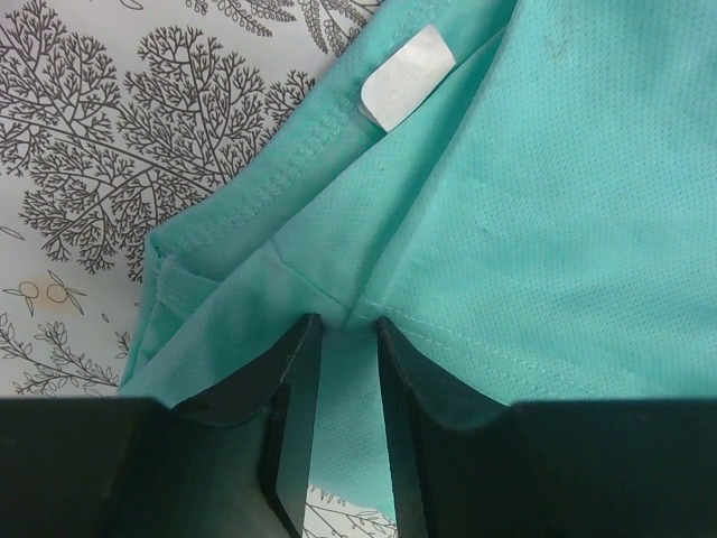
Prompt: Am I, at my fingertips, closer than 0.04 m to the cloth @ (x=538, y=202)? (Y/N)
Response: N

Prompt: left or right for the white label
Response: right

